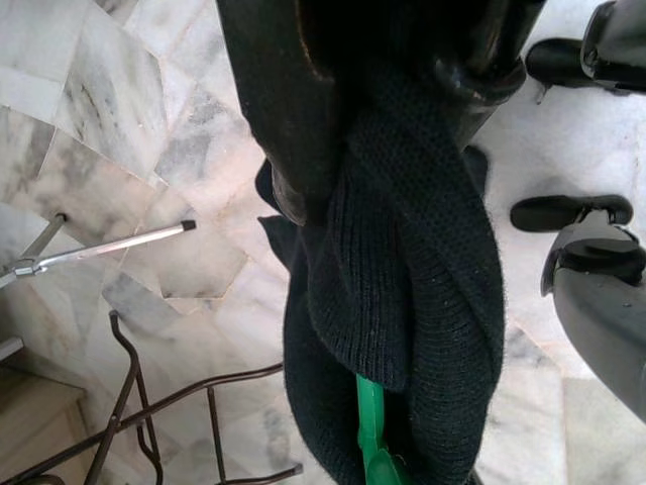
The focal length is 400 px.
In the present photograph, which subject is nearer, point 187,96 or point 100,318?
point 187,96

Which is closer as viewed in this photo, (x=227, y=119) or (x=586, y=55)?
(x=586, y=55)

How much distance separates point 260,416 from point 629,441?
0.899m

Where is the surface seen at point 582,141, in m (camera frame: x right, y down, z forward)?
(0.443, -0.188, 0.679)

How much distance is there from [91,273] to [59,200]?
0.227 m

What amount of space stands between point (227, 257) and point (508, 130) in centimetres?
68.4

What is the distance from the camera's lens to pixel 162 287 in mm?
1120

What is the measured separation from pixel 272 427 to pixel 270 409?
7.0 centimetres

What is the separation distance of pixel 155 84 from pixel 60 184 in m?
0.450

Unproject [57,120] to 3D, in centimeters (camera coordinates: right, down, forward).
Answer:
(-69.5, -34.3, 103.5)

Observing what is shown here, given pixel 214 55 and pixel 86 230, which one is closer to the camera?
pixel 214 55

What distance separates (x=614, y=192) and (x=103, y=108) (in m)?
1.113

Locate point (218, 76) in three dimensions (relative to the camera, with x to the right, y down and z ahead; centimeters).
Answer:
(-22.5, -37.7, 85.5)

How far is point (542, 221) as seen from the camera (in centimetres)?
71.9

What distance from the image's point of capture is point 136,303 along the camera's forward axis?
1.176 meters

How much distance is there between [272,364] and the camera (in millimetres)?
1091

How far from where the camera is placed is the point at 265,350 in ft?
3.544

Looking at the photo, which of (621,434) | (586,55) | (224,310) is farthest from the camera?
(224,310)

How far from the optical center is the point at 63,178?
1.098m

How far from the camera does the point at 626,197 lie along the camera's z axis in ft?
2.256

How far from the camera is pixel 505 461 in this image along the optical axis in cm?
96.6

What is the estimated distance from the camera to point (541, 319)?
0.807 m

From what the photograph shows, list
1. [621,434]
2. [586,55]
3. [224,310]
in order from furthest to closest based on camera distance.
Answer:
[224,310] > [621,434] > [586,55]
